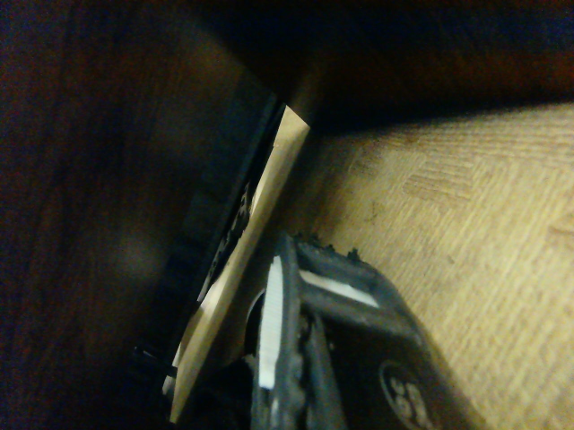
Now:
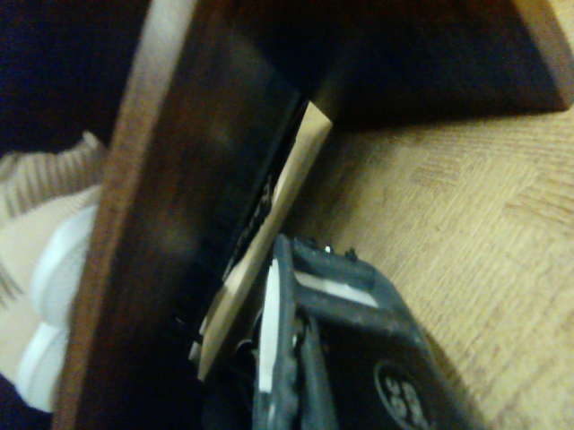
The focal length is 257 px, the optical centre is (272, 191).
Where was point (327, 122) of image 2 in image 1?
[304, 125]
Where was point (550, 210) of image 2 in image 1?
out of view
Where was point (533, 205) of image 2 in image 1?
out of view
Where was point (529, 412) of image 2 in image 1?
on the gripper
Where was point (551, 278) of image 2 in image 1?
out of view
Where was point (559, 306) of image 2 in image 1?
out of view
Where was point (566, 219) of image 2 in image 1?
out of view
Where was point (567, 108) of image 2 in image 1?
out of view
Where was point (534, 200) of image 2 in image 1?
out of view
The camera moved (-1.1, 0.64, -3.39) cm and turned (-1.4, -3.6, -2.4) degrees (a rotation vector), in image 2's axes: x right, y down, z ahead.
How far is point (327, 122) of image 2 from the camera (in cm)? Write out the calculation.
In image 1: (304, 125)
Lens distortion: small
With the camera's turn undone = (304, 125) rotated by (1.4, 3.6, 2.4) degrees = (324, 119)
Shift in x = 324 - 327 = -3 px, too small to triangulate
Estimated depth ≈ 37.9 cm
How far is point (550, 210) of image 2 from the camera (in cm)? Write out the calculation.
In image 1: out of view, so can't triangulate
Estimated depth ≈ 7.9 cm
